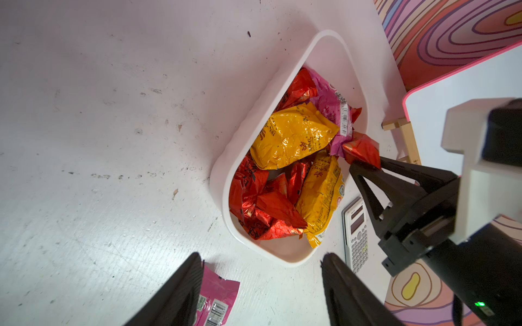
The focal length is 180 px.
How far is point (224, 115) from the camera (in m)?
0.21
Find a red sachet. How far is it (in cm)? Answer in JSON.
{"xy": [361, 150], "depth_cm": 21.4}
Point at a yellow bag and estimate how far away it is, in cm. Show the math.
Pixel: (298, 131)
Edge pixels: (251, 153), (325, 117)
Size in pixels = √((325 - 251)² + (153 - 117)²) = 82 px
True size ≈ 8.8 cm
Distance from the camera = focal length × true size / size in pixels = 180 × 8.8 / 82 = 19.3 cm
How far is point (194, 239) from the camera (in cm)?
20.2
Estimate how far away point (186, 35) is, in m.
0.18
